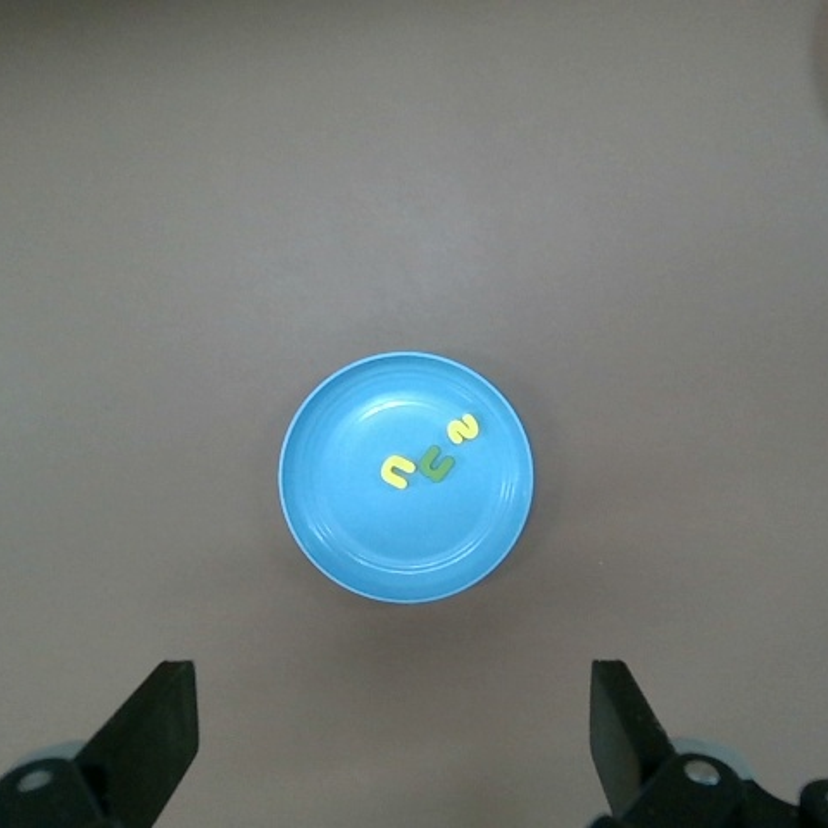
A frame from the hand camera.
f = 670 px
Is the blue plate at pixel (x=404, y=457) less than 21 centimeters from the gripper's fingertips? No.
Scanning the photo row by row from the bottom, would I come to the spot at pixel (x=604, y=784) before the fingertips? Yes.
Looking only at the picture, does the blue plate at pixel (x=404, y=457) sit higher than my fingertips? Yes.
